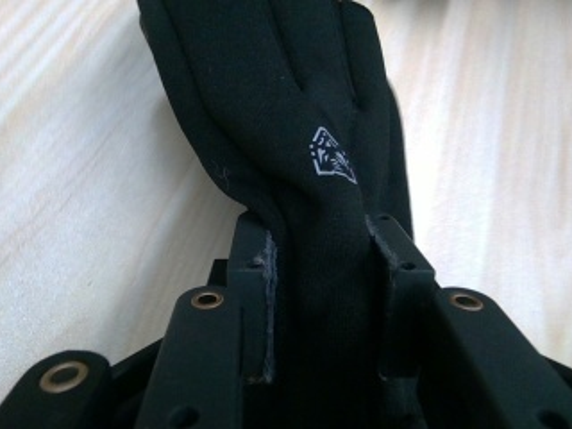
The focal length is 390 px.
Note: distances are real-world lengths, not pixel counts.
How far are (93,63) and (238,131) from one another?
0.09 metres

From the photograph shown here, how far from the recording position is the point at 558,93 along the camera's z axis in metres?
0.21

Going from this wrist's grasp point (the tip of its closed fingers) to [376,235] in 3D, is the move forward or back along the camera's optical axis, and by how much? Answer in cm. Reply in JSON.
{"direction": "back", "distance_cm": 2.3}

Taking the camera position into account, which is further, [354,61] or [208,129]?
[354,61]

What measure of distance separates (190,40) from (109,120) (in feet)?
0.20

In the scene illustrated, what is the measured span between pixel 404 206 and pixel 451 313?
82 millimetres

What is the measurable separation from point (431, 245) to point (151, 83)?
0.419 ft

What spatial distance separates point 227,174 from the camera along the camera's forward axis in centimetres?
9.7

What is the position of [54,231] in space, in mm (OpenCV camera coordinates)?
(-73, 5, 120)

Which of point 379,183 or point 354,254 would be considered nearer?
point 354,254

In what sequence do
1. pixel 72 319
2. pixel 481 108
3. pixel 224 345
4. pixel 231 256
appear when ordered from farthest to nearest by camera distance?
pixel 481 108, pixel 72 319, pixel 231 256, pixel 224 345

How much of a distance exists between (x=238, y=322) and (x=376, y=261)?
37 mm

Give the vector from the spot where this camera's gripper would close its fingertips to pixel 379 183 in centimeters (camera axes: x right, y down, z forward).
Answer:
(2.1, -1.7, 0.3)

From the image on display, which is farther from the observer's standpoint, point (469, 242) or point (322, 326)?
point (469, 242)

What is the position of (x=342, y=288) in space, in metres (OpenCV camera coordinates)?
(0.013, 0.017, 0.087)

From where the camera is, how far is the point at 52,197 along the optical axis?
12.4 centimetres

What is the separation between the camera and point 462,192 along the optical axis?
0.561 feet

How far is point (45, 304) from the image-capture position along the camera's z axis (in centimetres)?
11.3

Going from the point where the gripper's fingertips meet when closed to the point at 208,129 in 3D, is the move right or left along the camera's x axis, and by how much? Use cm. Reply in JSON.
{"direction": "left", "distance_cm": 2.7}

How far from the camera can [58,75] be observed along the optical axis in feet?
0.45

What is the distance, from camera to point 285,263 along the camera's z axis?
9.3 cm

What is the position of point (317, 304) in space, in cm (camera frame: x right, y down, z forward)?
(0.7, 2.0, 8.8)

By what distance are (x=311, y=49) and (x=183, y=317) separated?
0.09m

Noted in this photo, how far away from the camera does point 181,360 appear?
55 mm

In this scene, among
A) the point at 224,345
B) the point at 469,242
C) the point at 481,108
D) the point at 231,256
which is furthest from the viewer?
the point at 481,108

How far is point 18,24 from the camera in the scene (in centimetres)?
13.9

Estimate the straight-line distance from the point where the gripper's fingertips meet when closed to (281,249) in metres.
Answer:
0.02
